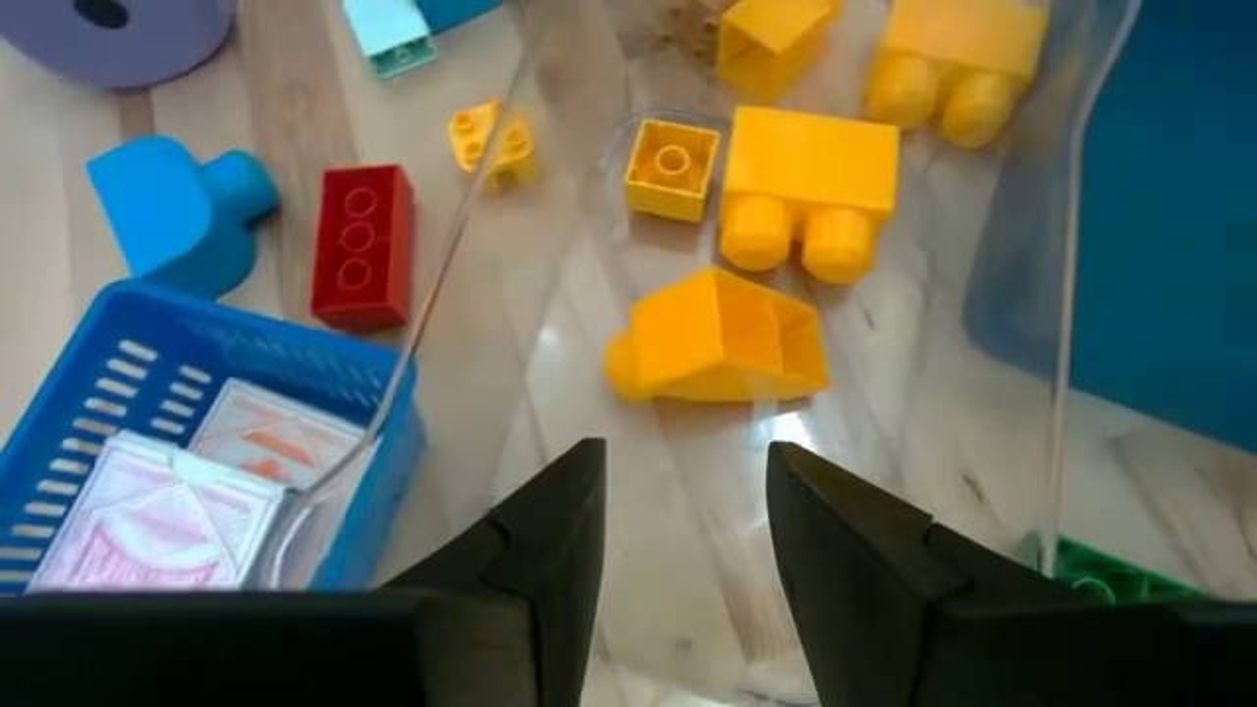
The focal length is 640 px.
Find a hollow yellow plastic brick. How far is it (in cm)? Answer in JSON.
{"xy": [717, 344], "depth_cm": 19.4}
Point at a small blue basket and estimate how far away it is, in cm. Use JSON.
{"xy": [160, 344], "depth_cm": 22.5}
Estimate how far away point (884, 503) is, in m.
0.08
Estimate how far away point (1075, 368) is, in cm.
23.1
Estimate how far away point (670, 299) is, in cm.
21.0
